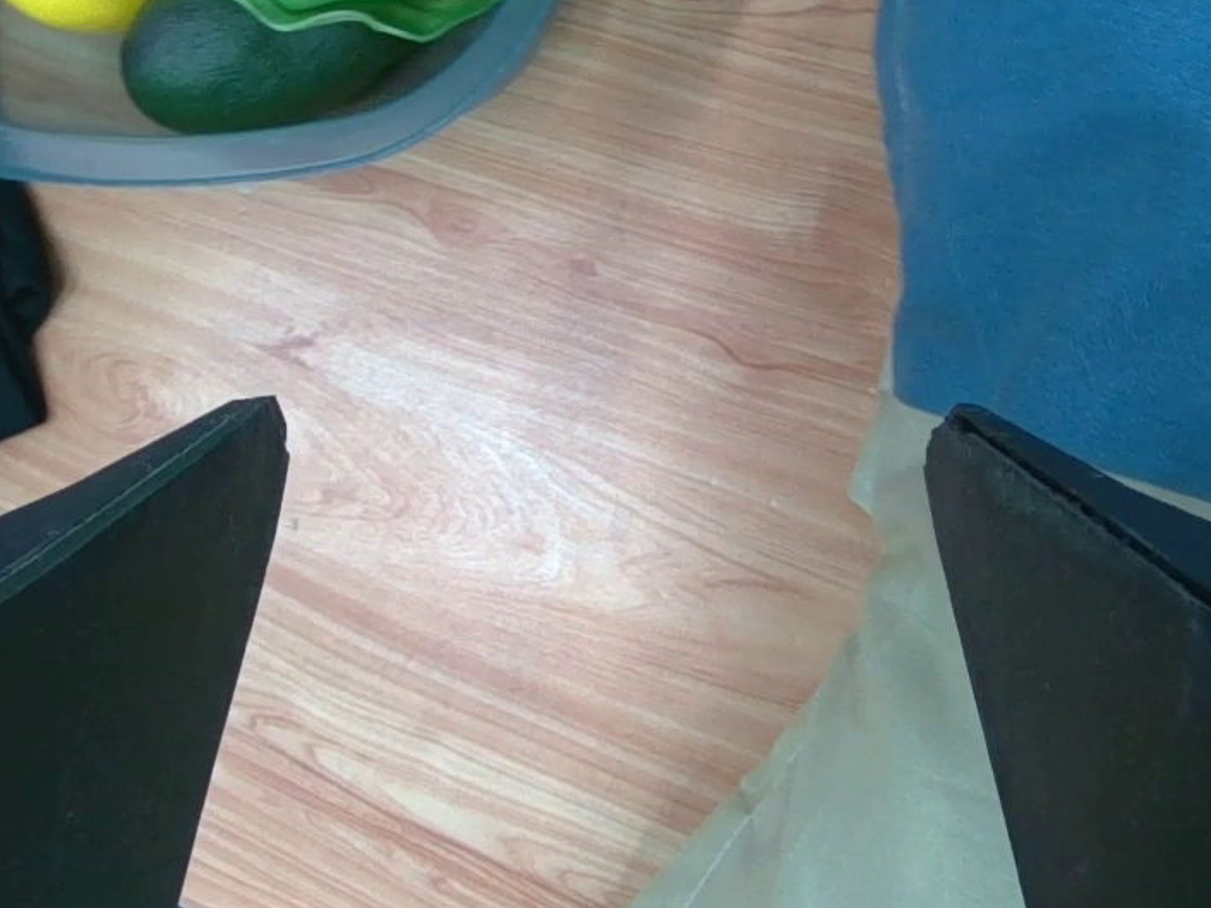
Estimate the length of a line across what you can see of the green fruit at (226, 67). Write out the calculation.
Real span ~ 7.5 cm
Opposite edges: (124, 43), (356, 98)
Span in the image = sqrt((356 - 124)**2 + (98 - 43)**2) = 238 px
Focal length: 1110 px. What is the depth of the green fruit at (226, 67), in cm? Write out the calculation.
Depth = focal length * real span / span in the image = 1110 * 7.5 / 238 = 35.0 cm
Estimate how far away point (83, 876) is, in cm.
9.6
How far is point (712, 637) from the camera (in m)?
0.337
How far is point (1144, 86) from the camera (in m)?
0.180
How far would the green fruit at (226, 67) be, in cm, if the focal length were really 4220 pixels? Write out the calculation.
Depth = focal length * real span / span in the image = 4220 * 7.5 / 238 = 133.0 cm
